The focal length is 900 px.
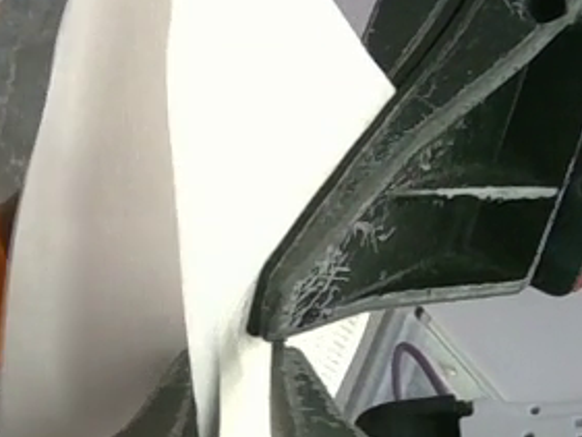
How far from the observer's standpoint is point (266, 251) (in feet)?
0.487

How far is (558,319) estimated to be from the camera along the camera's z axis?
0.819 metres

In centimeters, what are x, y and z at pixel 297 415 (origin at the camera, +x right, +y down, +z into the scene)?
(0.1, 2.4, 10.6)

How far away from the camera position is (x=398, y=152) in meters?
0.162

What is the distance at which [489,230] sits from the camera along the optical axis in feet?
0.664

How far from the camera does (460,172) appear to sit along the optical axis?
18.6 cm

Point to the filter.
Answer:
[148,150]

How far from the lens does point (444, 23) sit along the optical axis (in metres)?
0.178

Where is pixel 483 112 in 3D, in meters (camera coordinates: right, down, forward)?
(0.040, -0.022, 0.190)

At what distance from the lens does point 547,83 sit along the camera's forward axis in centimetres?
19.5

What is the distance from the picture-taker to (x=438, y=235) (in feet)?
0.627
